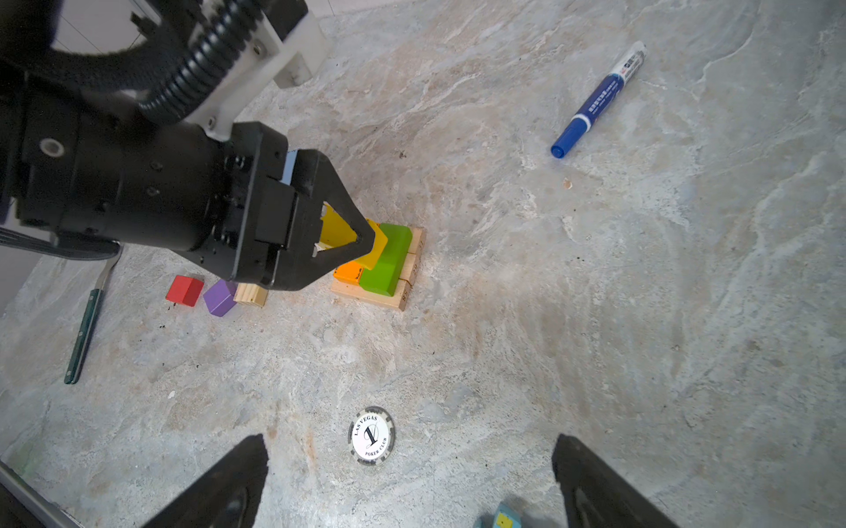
**Question:** Scanning the photo from its right edge to its left, does the centre come before or after the purple cube at (218, 298)?
(a) after (b) before
**Answer:** b

**Question:** Which half, top or bottom, does the purple cube at (218, 298) occupy after the frame is given a three-quarter turn clockwise?
(a) bottom (b) top
**Answer:** a

